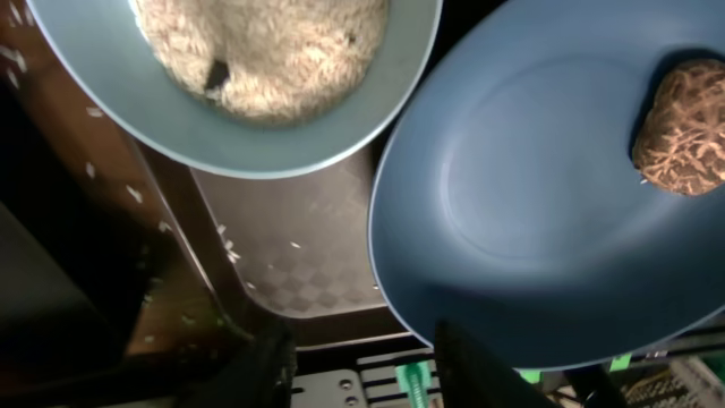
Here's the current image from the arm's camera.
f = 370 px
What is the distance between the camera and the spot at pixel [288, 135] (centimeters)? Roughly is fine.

approximately 15 cm

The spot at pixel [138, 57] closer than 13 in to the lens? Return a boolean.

true

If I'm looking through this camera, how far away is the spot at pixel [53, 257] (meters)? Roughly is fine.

approximately 0.16 m

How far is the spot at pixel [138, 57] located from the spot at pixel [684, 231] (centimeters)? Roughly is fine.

approximately 28 cm

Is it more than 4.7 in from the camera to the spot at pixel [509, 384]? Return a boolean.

false

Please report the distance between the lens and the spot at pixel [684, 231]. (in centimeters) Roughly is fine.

approximately 20 cm

